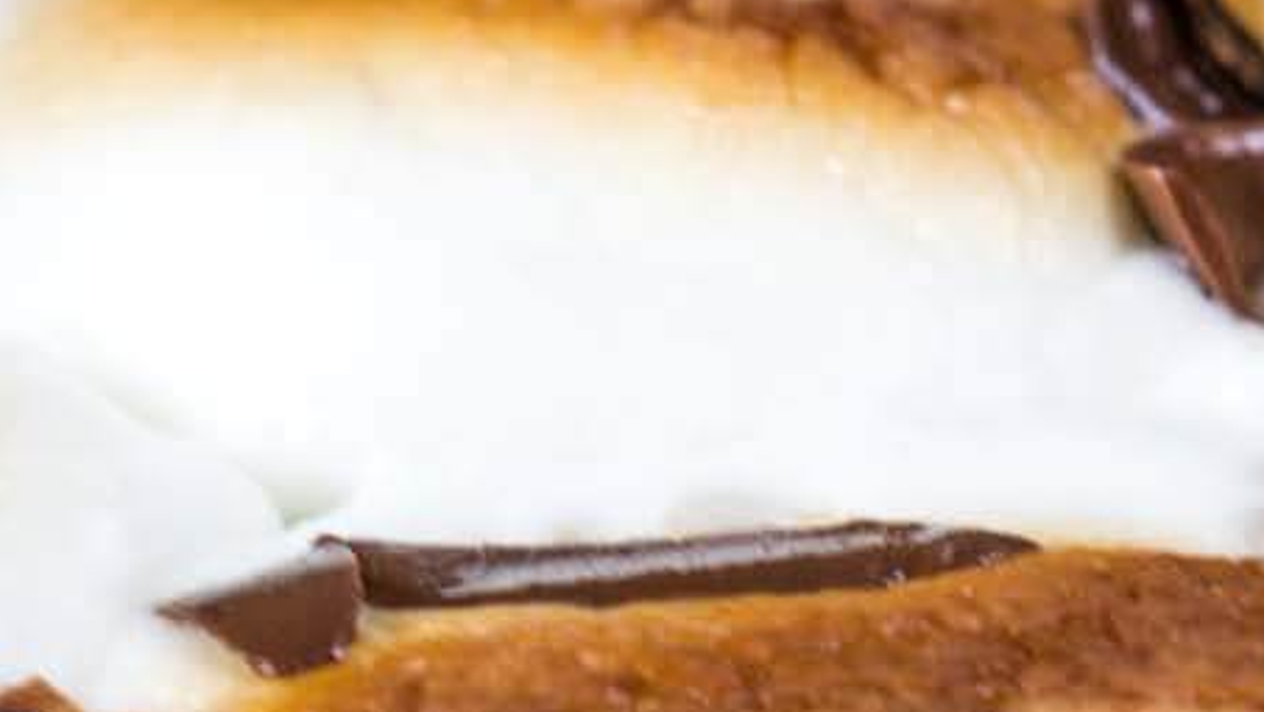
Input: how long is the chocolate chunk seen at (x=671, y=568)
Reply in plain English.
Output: I'd guess 2.4 centimetres.
